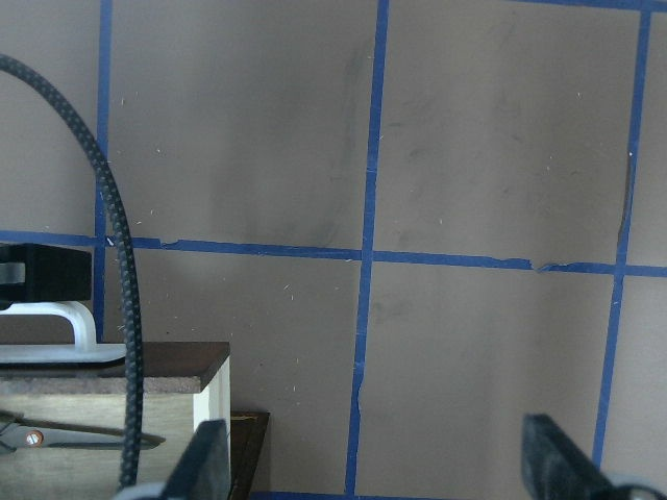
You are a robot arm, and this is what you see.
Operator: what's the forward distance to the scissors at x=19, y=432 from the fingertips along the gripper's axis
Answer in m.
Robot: About 0.151 metres, forward only.
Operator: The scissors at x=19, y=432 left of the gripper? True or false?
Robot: True
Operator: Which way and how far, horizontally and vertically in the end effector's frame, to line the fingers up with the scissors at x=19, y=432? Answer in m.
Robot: Move the gripper 0.225 metres to the left and 0.080 metres down.
